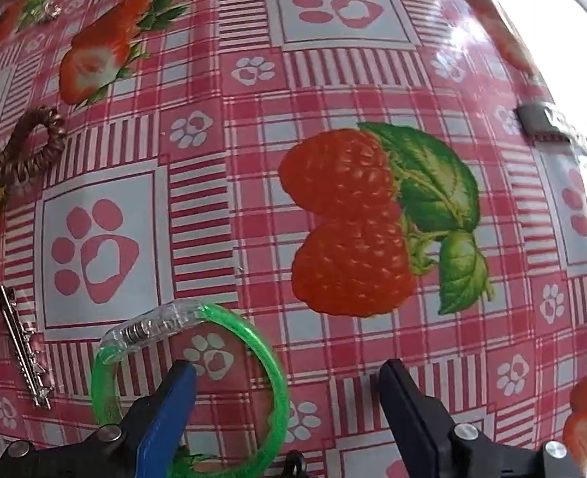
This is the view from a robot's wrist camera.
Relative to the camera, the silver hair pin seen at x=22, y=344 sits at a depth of 11.4 cm.
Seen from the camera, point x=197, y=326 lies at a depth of 12.1 cm.
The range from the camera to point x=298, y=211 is 12.9 cm.
